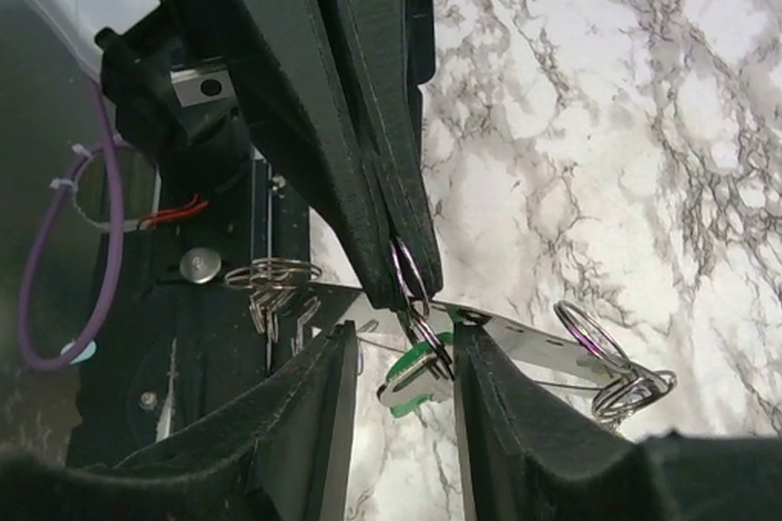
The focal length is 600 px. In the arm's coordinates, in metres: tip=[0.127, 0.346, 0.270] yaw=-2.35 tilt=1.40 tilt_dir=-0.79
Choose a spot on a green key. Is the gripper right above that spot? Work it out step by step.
Green key: pixel (419, 373)
Going straight down, the gripper lands at: (402, 339)
Offset right in the image ~ 0.005 m
Offset up in the image ~ -0.006 m
Image right, in the arm's axes = (cos(yaw), sin(yaw)) = (cos(-2.35), sin(-2.35)) = (-0.703, -0.711)
Image up, in the arm's axes = (-sin(yaw), cos(yaw)) = (0.711, -0.703)
Move = offset right * image right + offset up * image up = 0.005 * (-0.703, -0.711) + (-0.006) * (0.711, -0.703) = (-0.008, 0.001) m
New position = tip + move = (0.127, 0.346) + (-0.008, 0.001) = (0.119, 0.347) m
Distance to move = sqrt((-0.008)**2 + 0.001**2) = 0.008 m
Lined up (within 0.02 m)? 0.008 < 0.02, so yes
